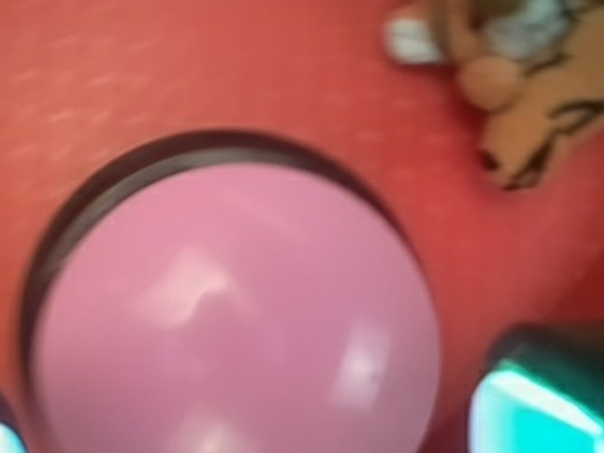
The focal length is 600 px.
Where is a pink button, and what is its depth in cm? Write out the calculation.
Position in the image: (235, 359)
Opposite edges: (59, 448), (407, 240)
Size in pixels = sqrt((407 - 59)^2 + (448 - 240)^2) = 405 px
True size ≈ 7.0 cm
Distance = focal length * true size / size in pixels = 600 * 7.0 / 405 = 10.4 cm
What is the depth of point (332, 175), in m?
0.114
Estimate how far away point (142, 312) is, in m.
0.101
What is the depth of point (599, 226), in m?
0.151
